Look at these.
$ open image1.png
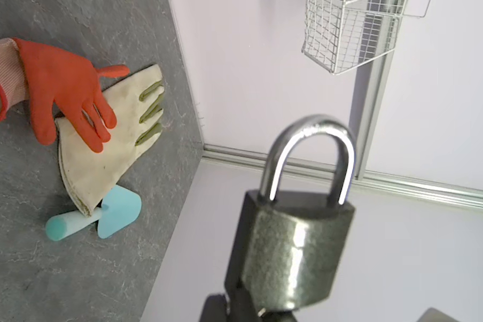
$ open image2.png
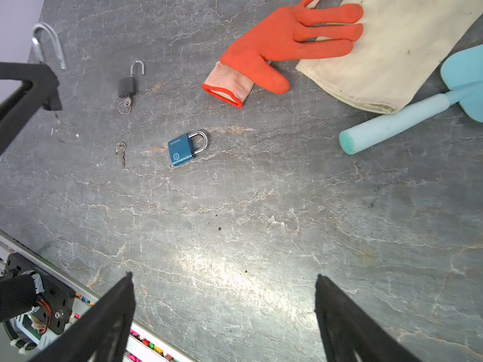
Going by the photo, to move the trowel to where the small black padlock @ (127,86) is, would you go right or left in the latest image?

left

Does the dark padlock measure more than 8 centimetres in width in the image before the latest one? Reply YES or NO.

NO

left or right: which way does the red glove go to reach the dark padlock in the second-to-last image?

right

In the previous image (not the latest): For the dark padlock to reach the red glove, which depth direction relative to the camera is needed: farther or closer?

farther

